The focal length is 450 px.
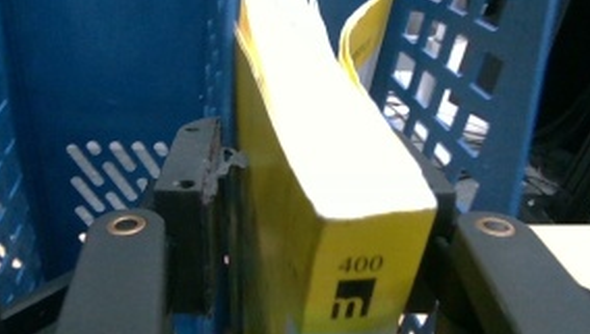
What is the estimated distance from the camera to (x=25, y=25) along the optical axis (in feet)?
0.578

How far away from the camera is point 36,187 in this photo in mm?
209

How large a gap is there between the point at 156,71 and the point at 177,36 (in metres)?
0.019

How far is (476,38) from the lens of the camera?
0.147 metres

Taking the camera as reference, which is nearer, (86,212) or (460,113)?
(460,113)

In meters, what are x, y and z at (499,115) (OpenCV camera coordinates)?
(0.059, -0.015, 0.137)

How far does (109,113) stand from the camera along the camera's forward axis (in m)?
0.205

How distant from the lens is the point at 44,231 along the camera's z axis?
0.224m

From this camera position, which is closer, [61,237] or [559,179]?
[61,237]

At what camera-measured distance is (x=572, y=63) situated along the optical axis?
1.540m

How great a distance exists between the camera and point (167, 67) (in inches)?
7.85

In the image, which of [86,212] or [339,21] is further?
[86,212]

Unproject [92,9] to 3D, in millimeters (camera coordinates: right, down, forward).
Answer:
(-84, -65, 180)

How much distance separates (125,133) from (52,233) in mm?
74

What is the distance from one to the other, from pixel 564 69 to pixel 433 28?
1640 millimetres

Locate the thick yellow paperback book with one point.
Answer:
(325, 227)

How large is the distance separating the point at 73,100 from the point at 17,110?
24mm

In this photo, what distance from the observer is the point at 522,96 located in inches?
5.02
